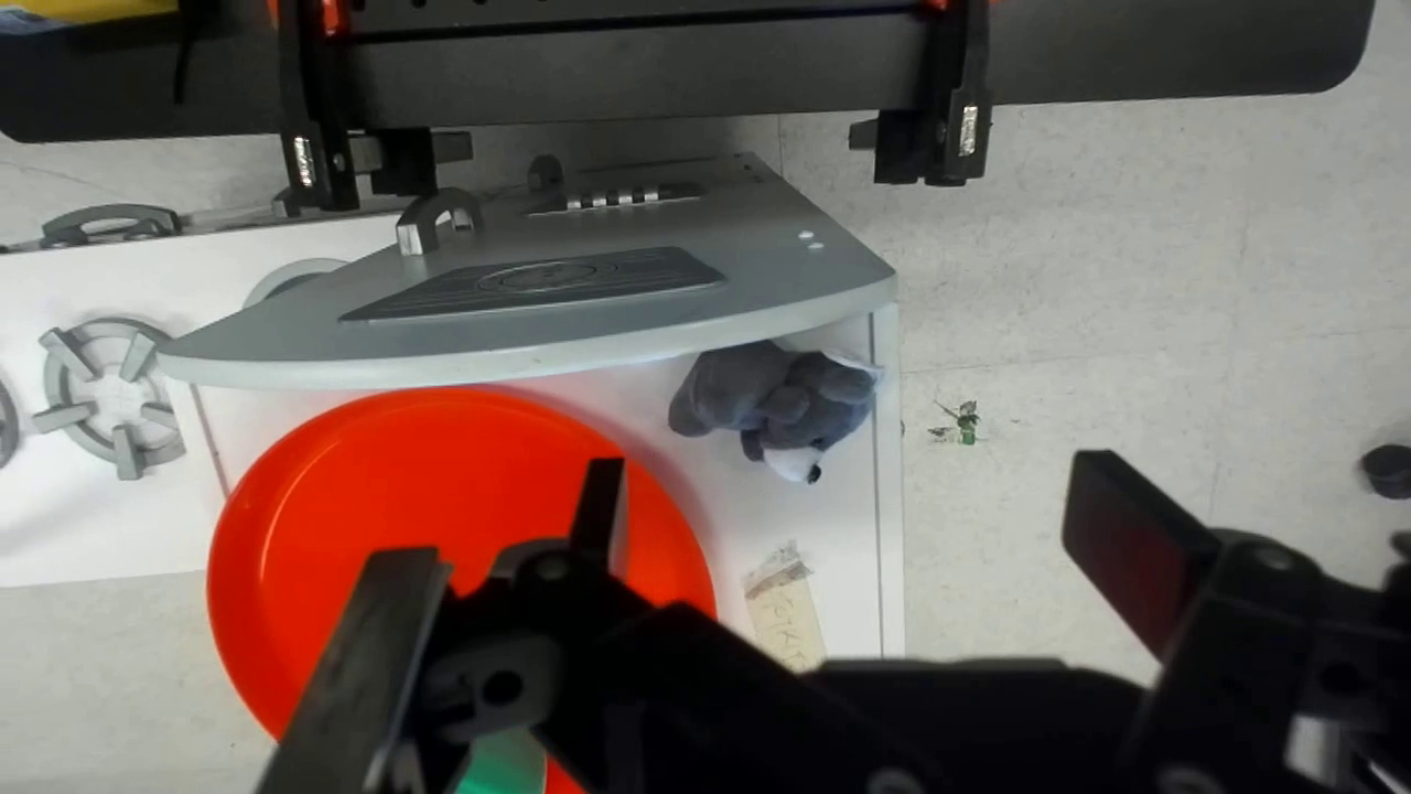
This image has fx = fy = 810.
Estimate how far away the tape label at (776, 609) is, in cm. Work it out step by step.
Physical size ≈ 2.5 cm
Opposite edges: (748, 615), (813, 602)
Size in the image = sqrt((813 - 748)^2 + (615 - 602)^2) = 66 px
Distance from the camera = focal length * physical size / size in the image = 810 * 2.5 / 66 = 30.7 cm
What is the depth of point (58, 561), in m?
0.746
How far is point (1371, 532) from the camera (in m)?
1.213
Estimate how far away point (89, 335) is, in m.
0.667
